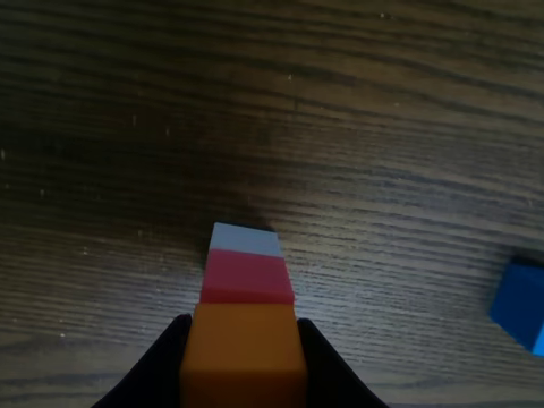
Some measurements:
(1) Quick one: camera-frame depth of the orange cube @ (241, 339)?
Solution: 8.3 centimetres.
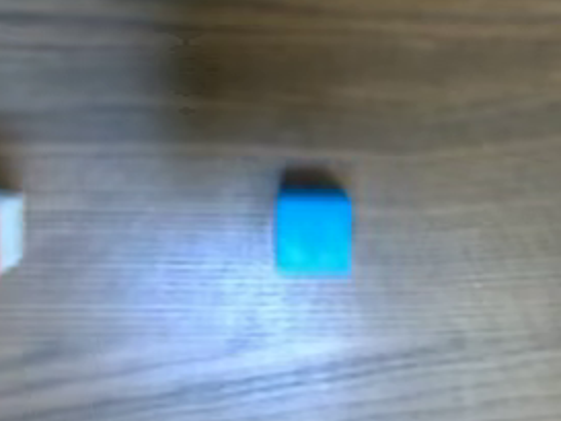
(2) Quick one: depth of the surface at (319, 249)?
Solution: 23.2 centimetres.
